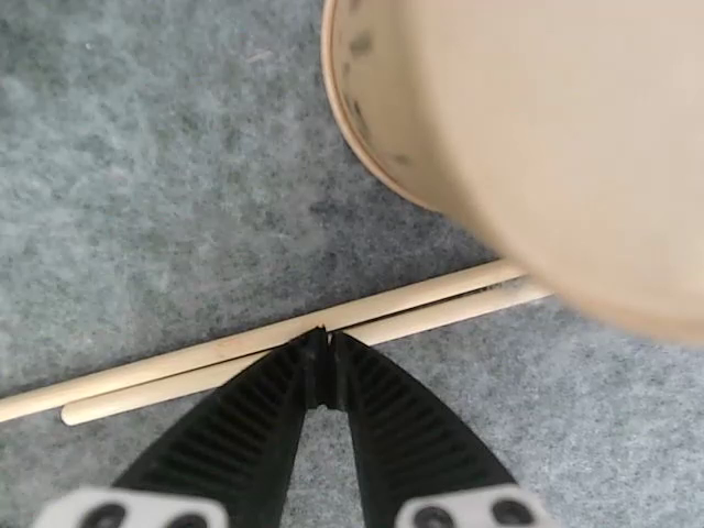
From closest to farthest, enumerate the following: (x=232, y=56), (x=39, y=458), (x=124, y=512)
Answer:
(x=124, y=512) → (x=232, y=56) → (x=39, y=458)

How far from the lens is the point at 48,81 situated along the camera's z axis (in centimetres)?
11.6

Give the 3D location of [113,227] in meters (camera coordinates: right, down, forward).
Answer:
(-0.060, -0.008, 0.128)

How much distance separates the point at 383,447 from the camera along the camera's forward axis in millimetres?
91

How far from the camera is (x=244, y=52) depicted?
0.386ft

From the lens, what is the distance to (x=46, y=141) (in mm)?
119

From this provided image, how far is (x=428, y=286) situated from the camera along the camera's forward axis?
13.6cm

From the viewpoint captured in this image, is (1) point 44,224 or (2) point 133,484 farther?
(1) point 44,224

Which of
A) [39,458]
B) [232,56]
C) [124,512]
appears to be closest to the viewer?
[124,512]

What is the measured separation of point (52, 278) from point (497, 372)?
4.91 inches

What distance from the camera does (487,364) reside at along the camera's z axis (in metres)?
0.145

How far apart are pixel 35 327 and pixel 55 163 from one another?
43 mm

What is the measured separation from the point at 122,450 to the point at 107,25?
0.371 feet

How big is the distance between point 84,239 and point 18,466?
0.073m

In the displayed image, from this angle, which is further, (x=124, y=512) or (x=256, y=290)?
(x=256, y=290)

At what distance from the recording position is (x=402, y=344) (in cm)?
14.2

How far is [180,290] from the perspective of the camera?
0.433 feet

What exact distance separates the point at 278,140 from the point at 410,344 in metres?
0.067

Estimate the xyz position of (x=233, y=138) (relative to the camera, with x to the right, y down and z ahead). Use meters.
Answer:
(-0.028, -0.029, 0.121)

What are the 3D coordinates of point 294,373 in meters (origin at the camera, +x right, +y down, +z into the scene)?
(-0.012, 0.026, 0.111)

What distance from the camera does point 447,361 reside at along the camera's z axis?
144 millimetres

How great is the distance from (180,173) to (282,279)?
0.120ft

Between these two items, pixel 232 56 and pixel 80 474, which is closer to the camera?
pixel 232 56
